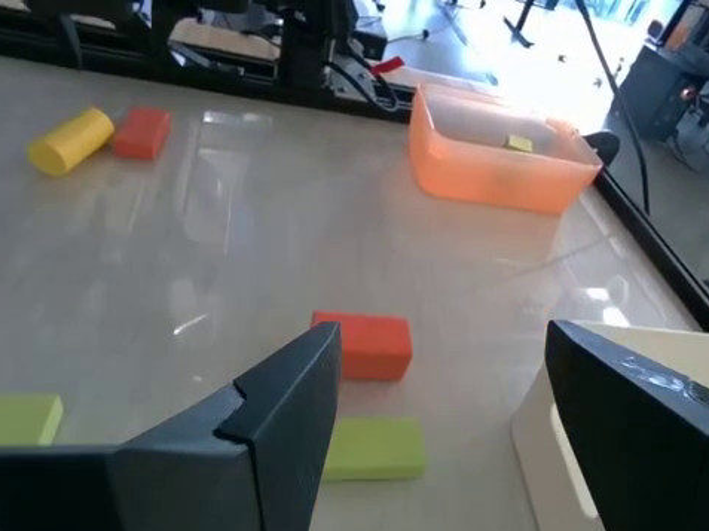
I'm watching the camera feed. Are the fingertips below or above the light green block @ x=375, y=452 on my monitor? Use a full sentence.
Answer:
In the picture, the fingertips are above the light green block @ x=375, y=452.
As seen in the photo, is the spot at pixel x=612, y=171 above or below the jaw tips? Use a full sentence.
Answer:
The spot at pixel x=612, y=171 appears above the jaw tips in the photo.
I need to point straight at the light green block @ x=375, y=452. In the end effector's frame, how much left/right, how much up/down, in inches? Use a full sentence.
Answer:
The in-plane displacement from the gripper axis to the light green block @ x=375, y=452 amounts to 1.1 in left and 4.9 in down.
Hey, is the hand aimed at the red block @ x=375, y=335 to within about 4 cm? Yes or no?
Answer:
No
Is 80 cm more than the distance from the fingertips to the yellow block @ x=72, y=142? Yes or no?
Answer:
Yes
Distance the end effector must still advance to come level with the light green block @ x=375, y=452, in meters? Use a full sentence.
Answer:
The along-axis distance from the fingertips to the light green block @ x=375, y=452 works out to 0.106 m.
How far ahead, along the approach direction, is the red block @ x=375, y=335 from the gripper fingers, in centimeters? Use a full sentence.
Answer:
The axial distance from the jaws to the red block @ x=375, y=335 is 16.0 cm.
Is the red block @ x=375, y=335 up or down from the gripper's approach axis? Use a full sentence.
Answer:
In the gripper's own frame, the vertical direction toward the red block @ x=375, y=335 is down.
